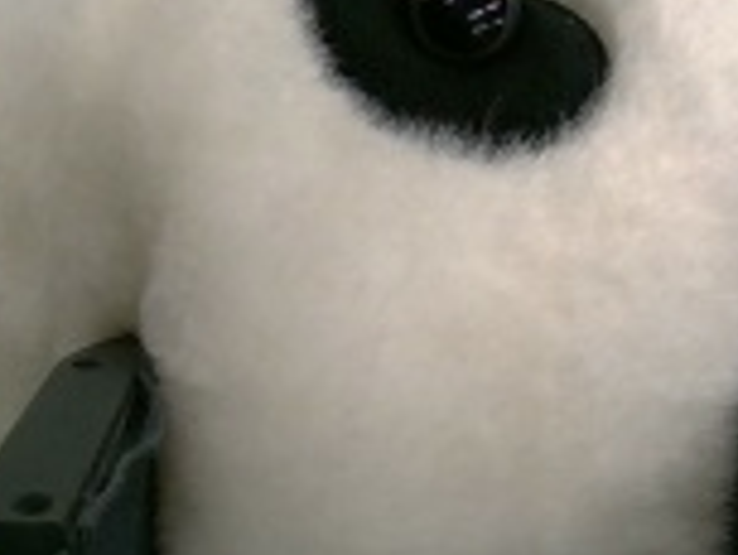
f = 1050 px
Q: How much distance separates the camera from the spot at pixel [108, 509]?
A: 7.0 centimetres
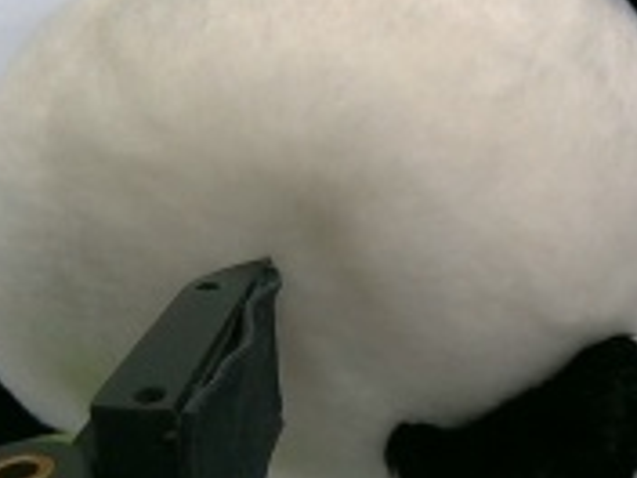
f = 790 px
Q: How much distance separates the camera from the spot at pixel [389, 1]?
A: 11.6 centimetres
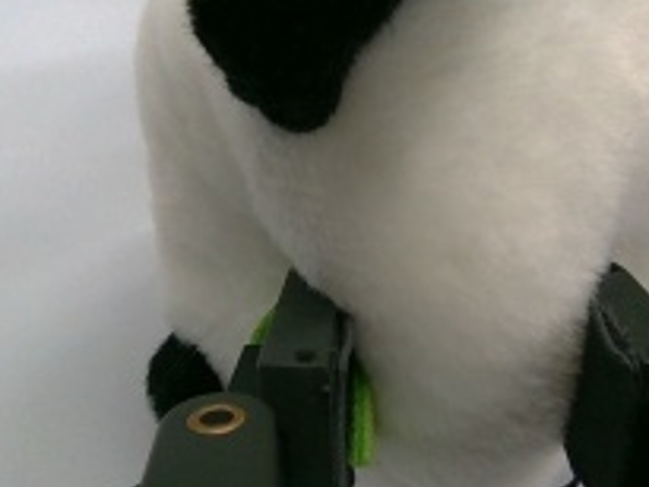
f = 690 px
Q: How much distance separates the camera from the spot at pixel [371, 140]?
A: 10.1 centimetres
